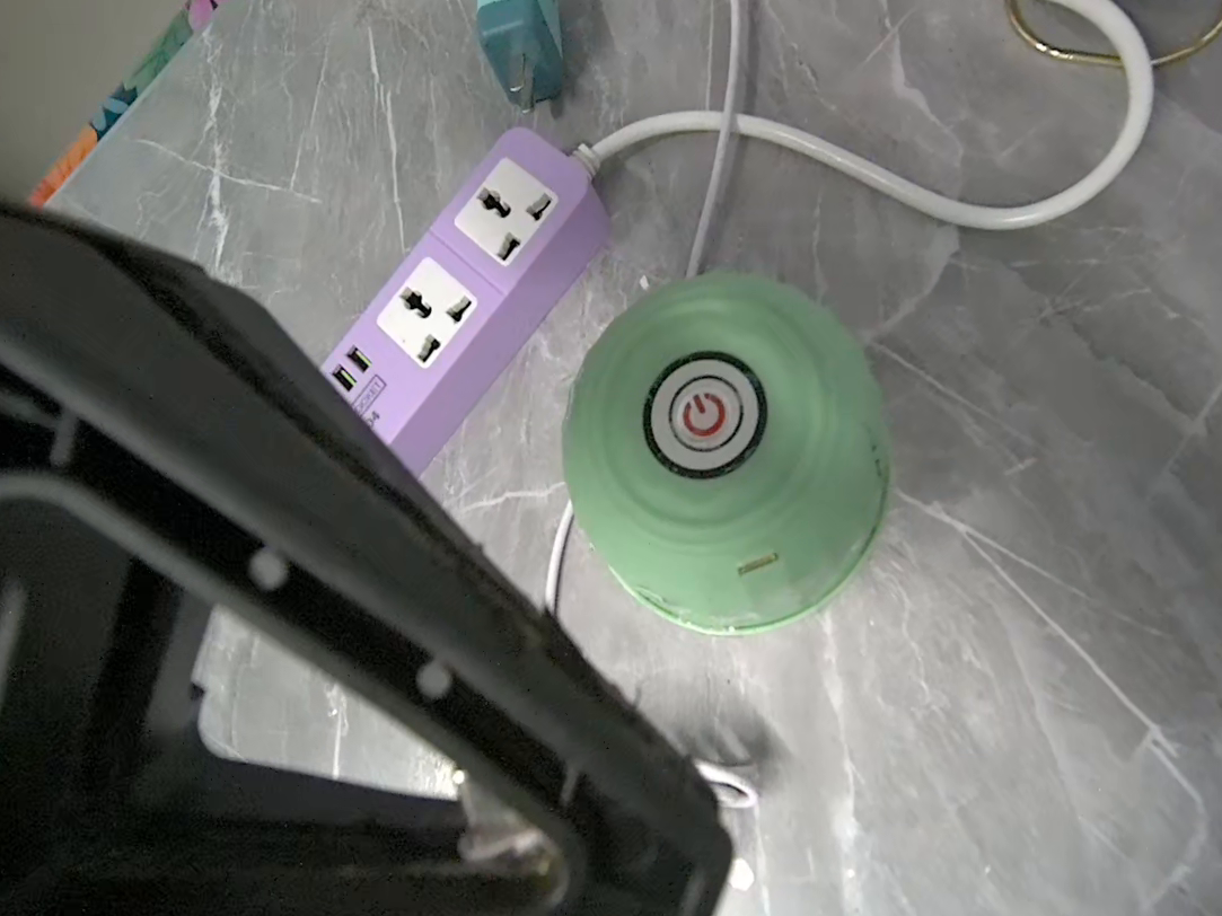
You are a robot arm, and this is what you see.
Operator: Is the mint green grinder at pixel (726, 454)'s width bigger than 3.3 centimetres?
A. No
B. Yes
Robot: B. Yes
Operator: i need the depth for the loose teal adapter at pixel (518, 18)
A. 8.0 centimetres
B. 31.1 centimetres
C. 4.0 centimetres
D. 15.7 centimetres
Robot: B. 31.1 centimetres
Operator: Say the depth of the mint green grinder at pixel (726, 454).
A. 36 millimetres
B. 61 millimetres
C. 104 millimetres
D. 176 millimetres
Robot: D. 176 millimetres
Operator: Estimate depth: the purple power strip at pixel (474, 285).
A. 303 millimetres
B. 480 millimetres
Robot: A. 303 millimetres
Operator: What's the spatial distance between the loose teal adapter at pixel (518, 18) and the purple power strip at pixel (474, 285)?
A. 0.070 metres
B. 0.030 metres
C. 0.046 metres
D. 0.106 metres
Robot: D. 0.106 metres
